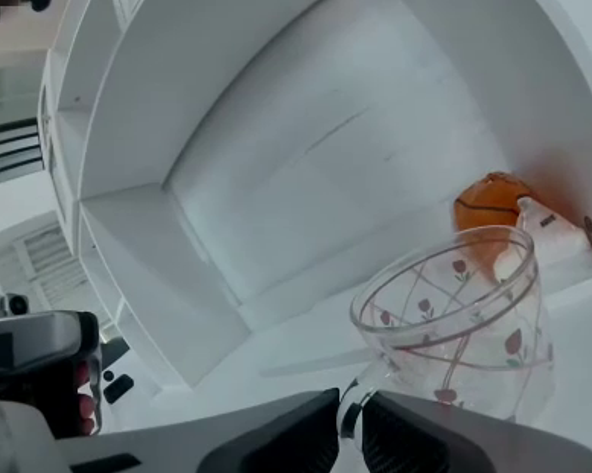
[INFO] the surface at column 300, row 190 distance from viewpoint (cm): 46
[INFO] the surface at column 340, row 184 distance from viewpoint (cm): 41
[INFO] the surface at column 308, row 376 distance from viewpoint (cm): 23
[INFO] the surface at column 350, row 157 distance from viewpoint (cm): 39
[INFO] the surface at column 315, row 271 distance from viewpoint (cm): 47
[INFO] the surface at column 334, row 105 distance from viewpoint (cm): 38
